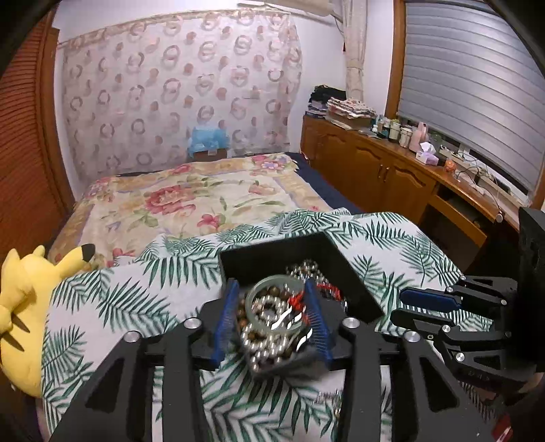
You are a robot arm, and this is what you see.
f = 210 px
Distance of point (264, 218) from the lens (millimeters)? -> 845 mm
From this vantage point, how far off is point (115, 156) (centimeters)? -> 144.5 cm
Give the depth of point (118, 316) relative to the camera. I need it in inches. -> 7.3 in
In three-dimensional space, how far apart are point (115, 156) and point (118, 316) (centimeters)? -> 194.6 cm
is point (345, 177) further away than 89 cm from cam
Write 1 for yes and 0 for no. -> 1
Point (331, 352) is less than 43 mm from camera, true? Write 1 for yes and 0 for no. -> 0
